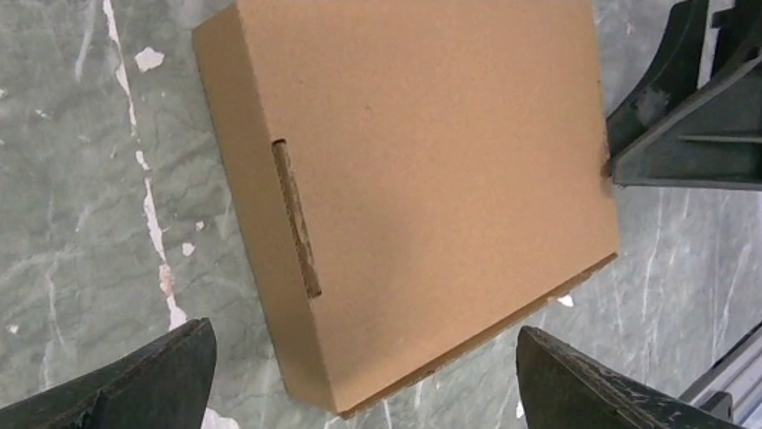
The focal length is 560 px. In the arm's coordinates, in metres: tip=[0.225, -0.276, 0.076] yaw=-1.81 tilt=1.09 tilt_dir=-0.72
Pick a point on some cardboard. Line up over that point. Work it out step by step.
Cardboard: at (415, 143)
Where the gripper would land: (291, 330)
Error right in the image ≈ 0.044 m
Error up in the image ≈ 0.065 m
Image right, in the arm's axes = (cos(yaw), sin(yaw)) = (cos(-1.81), sin(-1.81)) = (-0.237, -0.972)
Image up, in the arm's axes = (-sin(yaw), cos(yaw)) = (0.972, -0.237)
Move = error right × image right + error up × image up = 0.044 × (-0.237, -0.972) + 0.065 × (0.972, -0.237) = (0.053, -0.058) m
Goal = tip + move = (0.225, -0.276) + (0.053, -0.058) = (0.278, -0.334) m
Distance to move = √(0.053² + (-0.058)²) = 0.079 m
Lined up to begin with (within 0.02 m)? 0.079 ≥ 0.02, so no
